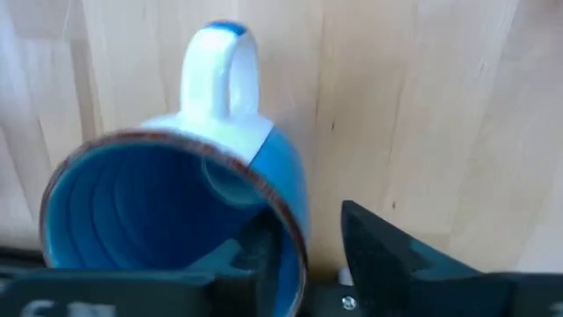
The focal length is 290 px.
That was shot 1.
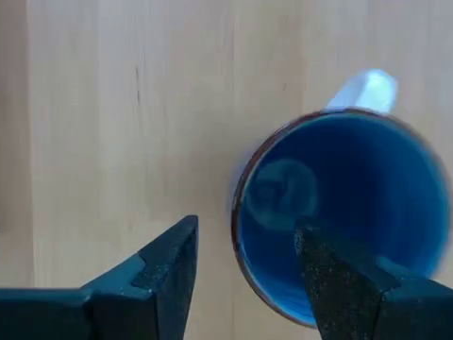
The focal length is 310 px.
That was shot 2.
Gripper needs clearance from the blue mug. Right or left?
left
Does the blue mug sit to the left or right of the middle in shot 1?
left
